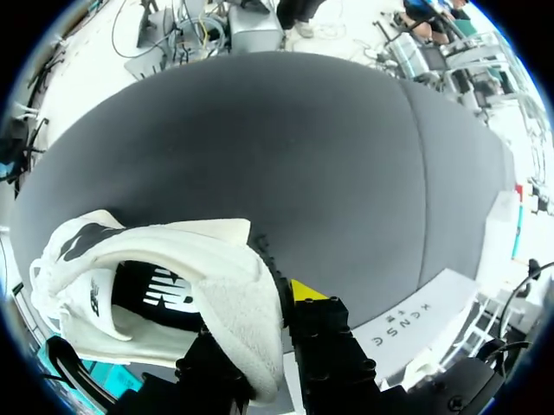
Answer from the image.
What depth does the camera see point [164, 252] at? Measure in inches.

2.9

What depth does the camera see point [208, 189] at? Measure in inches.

6.1

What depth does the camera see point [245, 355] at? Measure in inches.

2.1

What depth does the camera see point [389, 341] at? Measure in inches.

6.5

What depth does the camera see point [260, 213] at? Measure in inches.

6.6

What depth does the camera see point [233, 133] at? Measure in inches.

6.0

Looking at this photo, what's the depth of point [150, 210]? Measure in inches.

5.8

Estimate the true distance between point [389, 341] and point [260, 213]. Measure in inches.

9.6

